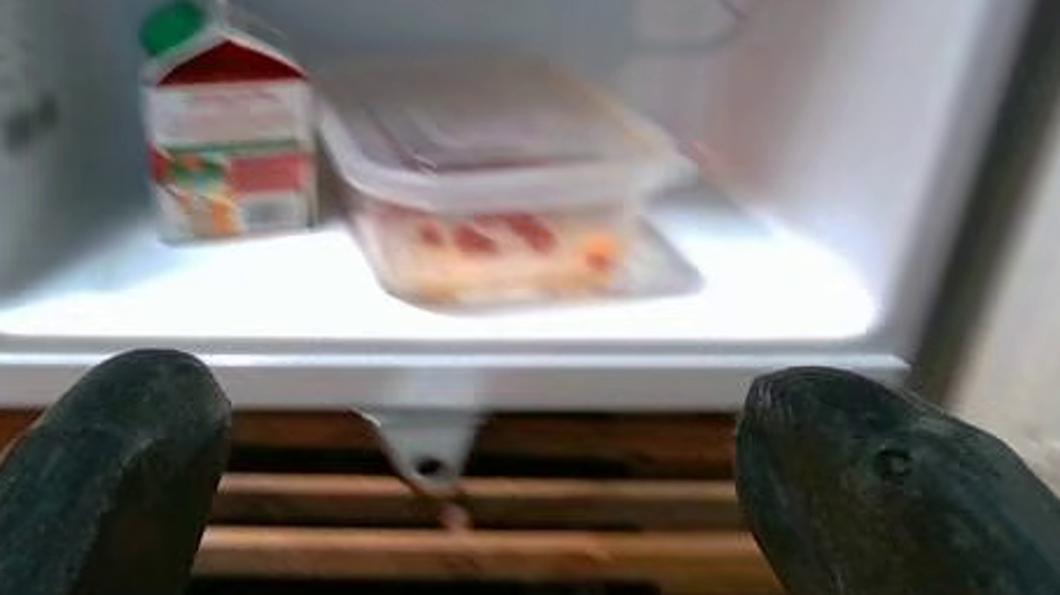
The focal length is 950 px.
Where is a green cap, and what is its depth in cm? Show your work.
Location: (178, 17)
Edges: (140, 40), (202, 9)
Apparent size = √((202 − 140)² + (40 − 9)²) = 69 px
Real size ≈ 3.0 cm
Depth = focal length × real size ÷ apparent size = 950 × 3.0 ÷ 69 = 41.3 cm
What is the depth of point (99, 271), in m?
0.408
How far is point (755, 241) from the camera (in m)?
0.428
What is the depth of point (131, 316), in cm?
38.0
